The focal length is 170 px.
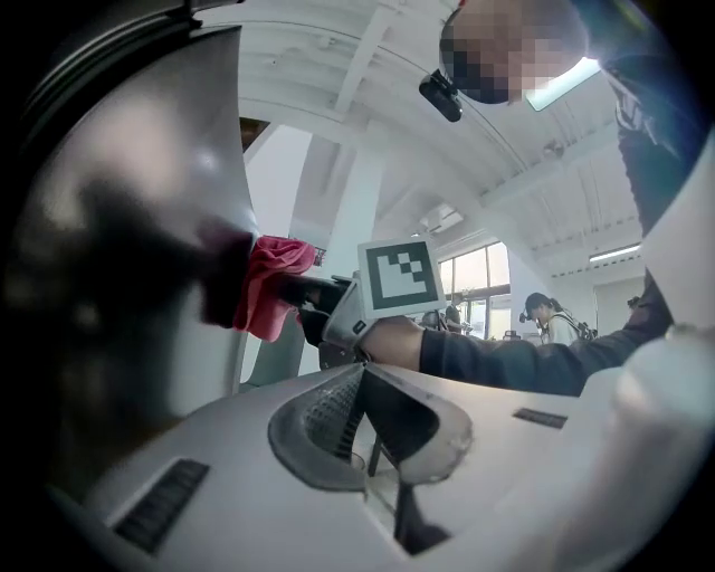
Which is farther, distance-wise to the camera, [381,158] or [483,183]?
[483,183]

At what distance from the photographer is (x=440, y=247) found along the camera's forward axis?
619.7 centimetres

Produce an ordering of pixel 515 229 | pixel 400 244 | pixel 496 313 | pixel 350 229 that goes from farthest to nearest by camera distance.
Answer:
pixel 496 313 → pixel 515 229 → pixel 350 229 → pixel 400 244

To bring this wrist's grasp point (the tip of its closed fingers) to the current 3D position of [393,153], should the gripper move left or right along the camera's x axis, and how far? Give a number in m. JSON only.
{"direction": "right", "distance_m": 0.291}

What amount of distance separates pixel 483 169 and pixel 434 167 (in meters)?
0.61

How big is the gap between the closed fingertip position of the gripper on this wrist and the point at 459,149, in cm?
208.8

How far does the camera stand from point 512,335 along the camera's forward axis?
133.28 inches

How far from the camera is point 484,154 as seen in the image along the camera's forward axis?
1.26 metres

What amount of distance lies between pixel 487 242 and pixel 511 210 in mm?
3686

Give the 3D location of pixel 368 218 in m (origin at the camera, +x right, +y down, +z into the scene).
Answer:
(0.041, -0.384, 0.984)

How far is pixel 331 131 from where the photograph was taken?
119.4cm

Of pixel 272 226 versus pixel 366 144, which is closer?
pixel 366 144

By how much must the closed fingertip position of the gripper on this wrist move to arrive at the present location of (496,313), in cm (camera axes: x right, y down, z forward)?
(417.3, 92.2, 427.6)

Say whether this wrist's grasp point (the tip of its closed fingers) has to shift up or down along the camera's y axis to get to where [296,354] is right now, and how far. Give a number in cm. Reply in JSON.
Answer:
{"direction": "down", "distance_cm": 46.2}

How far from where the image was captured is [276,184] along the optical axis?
1783mm

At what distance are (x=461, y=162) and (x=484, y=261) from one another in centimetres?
475.4

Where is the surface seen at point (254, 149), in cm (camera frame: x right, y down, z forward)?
(-85.8, -106.7, 101.4)

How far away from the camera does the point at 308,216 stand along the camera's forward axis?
21.283 ft

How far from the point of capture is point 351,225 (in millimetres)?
934

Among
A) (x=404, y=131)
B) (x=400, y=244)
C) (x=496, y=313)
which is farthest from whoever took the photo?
(x=496, y=313)

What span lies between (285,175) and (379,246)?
2.56m

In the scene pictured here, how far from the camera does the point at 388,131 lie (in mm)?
1258

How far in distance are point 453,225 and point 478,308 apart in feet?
10.33

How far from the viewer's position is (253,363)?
0.98 meters

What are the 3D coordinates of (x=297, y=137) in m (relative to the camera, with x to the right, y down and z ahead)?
(-0.823, -1.868, 1.725)

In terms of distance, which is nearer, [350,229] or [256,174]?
[350,229]

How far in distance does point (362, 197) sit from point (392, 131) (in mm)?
955
